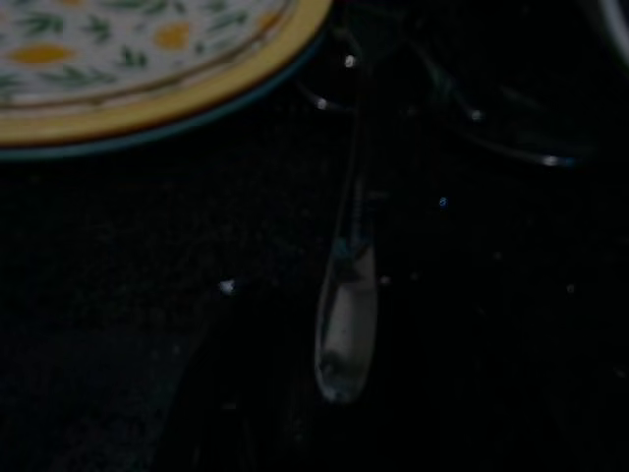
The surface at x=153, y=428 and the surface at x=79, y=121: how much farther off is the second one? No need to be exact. 3 cm.
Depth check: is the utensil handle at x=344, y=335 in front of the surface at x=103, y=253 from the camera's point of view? Yes.
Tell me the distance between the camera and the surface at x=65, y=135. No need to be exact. 12 cm.
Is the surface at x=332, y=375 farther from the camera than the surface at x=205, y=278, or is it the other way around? The surface at x=205, y=278.
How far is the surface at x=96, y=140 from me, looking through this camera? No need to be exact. 13 cm.
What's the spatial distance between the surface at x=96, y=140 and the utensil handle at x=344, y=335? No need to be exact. 10 cm.
